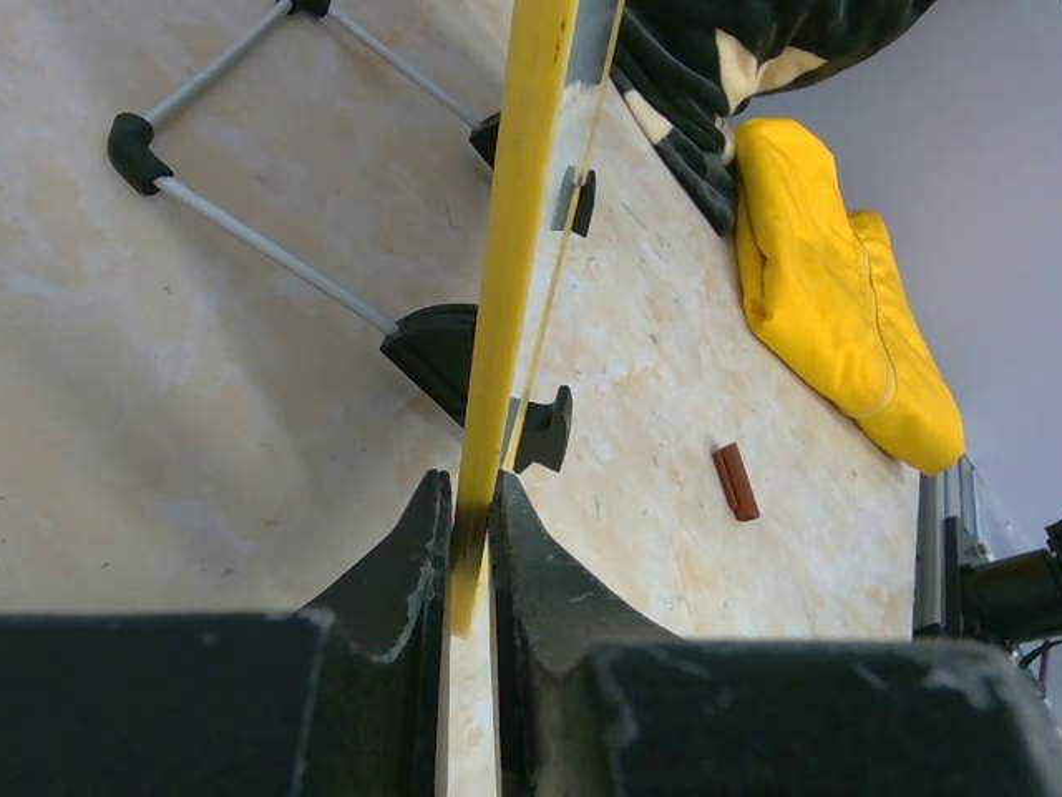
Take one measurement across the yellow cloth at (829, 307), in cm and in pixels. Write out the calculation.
True size ≈ 29.9 cm
Opposite edges: (756, 121), (887, 452)
Size in pixels = sqrt((887 - 756)^2 + (452 - 121)^2) = 356 px
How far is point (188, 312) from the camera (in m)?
0.20
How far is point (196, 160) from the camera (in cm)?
22.8
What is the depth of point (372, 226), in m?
0.27
